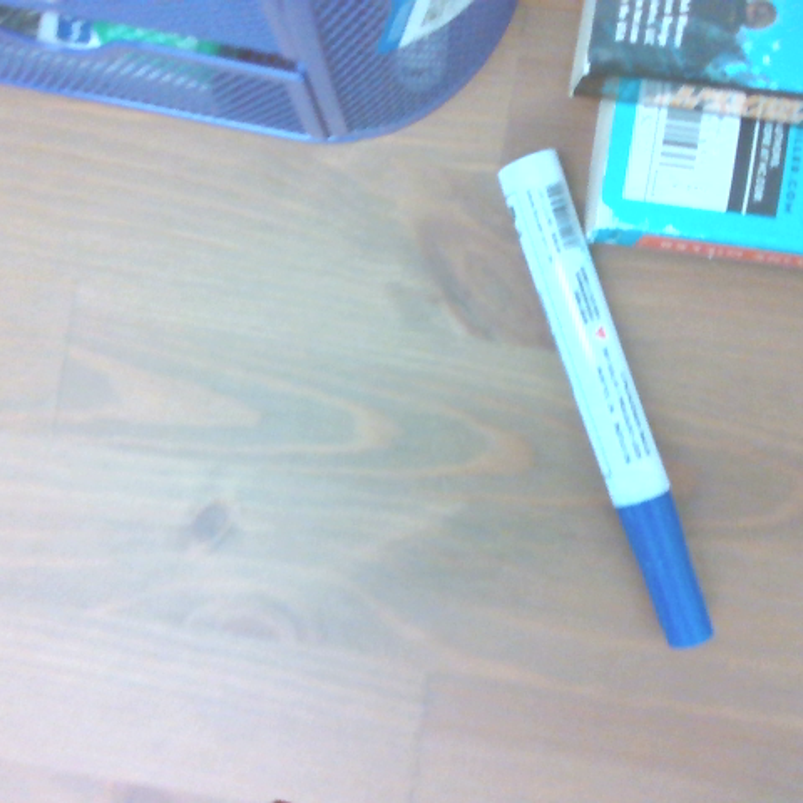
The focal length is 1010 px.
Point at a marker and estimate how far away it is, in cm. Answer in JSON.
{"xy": [606, 393], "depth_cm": 27.1}
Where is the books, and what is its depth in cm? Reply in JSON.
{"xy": [748, 151], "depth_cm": 25.8}
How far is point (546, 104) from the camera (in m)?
0.289
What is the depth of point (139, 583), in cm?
29.4
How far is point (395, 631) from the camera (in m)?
0.291
